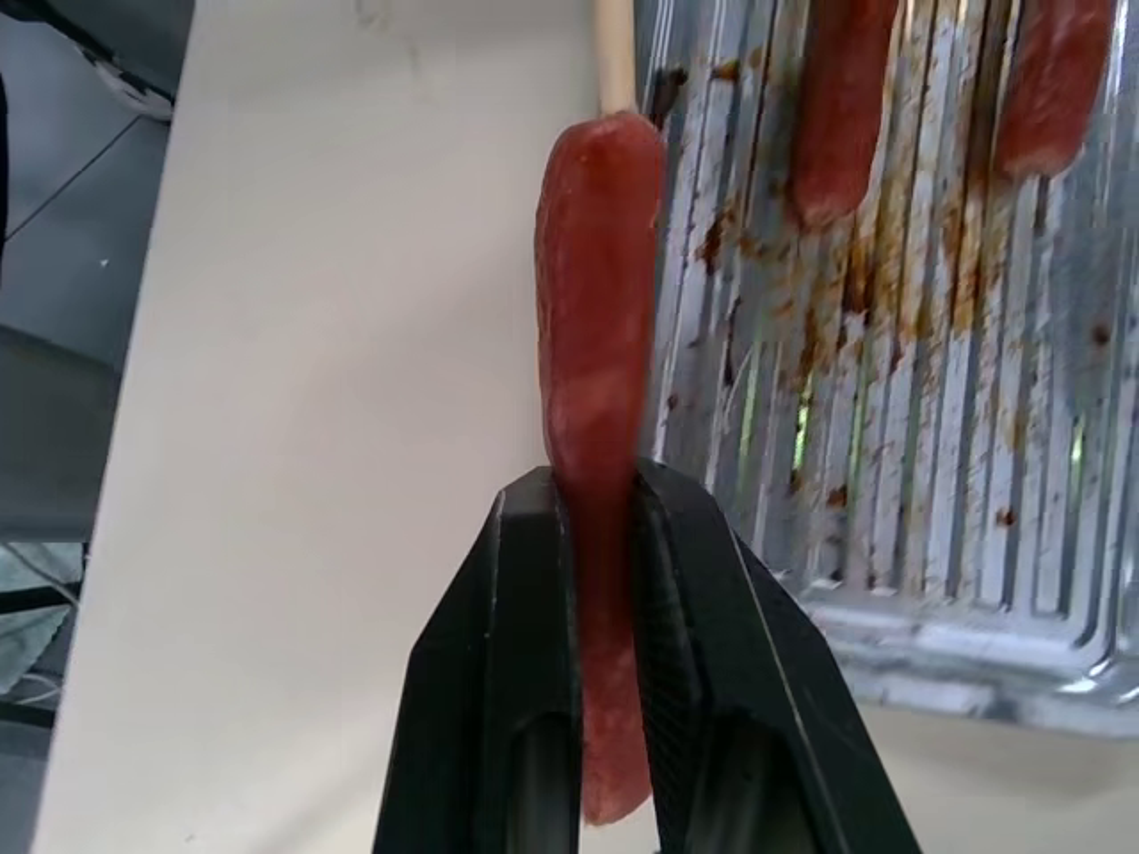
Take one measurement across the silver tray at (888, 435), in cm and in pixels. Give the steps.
Physical span ≈ 14.7 cm
Opposite edges: (888, 77), (888, 703)
Apparent span = 703 - 77 = 626 px
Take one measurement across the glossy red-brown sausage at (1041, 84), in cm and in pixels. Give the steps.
Physical span ≈ 1.9 cm
Opposite edges: (1011, 78), (1095, 96)
Apparent span = √((1095 - 1011)² + (96 - 78)²) = 86 px
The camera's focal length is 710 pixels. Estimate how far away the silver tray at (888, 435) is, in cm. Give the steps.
Depth = focal length × physical span / apparent span = 710 × 14.7 / 626 = 16.7 cm
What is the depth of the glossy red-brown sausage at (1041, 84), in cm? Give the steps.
Depth = focal length × physical span / apparent span = 710 × 1.9 / 86 = 15.7 cm
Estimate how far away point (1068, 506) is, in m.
0.163
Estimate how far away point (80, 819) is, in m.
0.150
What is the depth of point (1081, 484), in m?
0.162
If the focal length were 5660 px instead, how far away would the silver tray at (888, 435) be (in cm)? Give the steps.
Depth = focal length × physical span / apparent span = 5660 × 14.7 / 626 = 132.9 cm
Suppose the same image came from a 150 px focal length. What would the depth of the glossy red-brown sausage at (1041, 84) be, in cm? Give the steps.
Depth = focal length × physical span / apparent span = 150 × 1.9 / 86 = 3.3 cm
